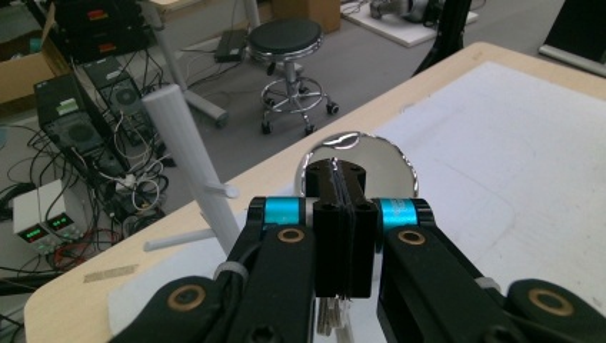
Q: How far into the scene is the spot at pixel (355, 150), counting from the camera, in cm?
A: 37.0
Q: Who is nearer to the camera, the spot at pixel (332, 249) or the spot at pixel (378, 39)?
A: spot at pixel (332, 249)
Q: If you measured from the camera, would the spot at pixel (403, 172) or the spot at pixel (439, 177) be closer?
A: spot at pixel (403, 172)
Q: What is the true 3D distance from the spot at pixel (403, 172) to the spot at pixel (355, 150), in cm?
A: 6.1
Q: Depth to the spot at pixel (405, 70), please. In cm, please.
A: 191.0
